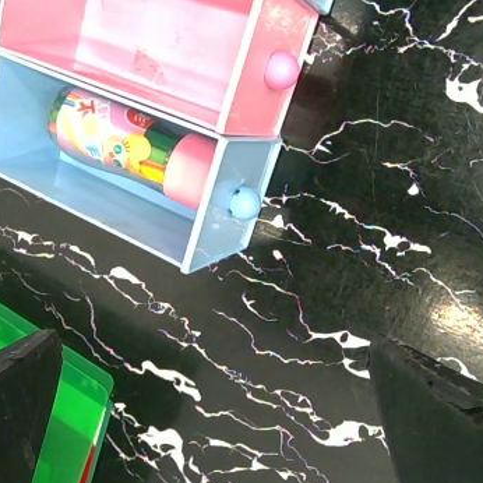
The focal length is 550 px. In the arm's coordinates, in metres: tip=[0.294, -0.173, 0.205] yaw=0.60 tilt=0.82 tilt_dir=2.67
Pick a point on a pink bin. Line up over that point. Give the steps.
Pink bin: at (198, 38)
Where the gripper would land: (366, 257)
Offset right in the image ≈ -0.110 m
Offset up in the image ≈ 0.131 m
Image right, in the arm's axes = (cos(yaw), sin(yaw)) = (cos(0.60), sin(0.60)) = (0.825, 0.565)
Image up, in the arm's axes = (-sin(yaw), cos(yaw)) = (-0.565, 0.825)
Move = offset right * image right + offset up * image up = -0.110 * (0.825, 0.565) + 0.131 * (-0.565, 0.825) = (-0.165, 0.046) m
Goal = tip + move = (0.294, -0.173) + (-0.165, 0.046) = (0.129, -0.127) m
Length of the move = sqrt((-0.165)^2 + 0.046^2) = 0.171 m
Lined up already (within 0.02 m)? 0.171 >= 0.02, so no
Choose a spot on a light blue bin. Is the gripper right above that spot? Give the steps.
Light blue bin: at (16, 80)
Where the gripper would land: (366, 257)
Offset right in the image ≈ -0.213 m
Offset up in the image ≈ 0.105 m
Image right, in the arm's axes = (cos(yaw), sin(yaw)) = (cos(0.60), sin(0.60)) = (0.825, 0.565)
Image up, in the arm's axes = (-sin(yaw), cos(yaw)) = (-0.565, 0.825)
Move = offset right * image right + offset up * image up = -0.213 * (0.825, 0.565) + 0.105 * (-0.565, 0.825) = (-0.235, -0.034) m
Goal = tip + move = (0.294, -0.173) + (-0.235, -0.034) = (0.059, -0.207) m
Length of the move = sqrt((-0.235)^2 + (-0.034)^2) = 0.237 m
Lined up (within 0.02 m)? 0.237 >= 0.02, so no
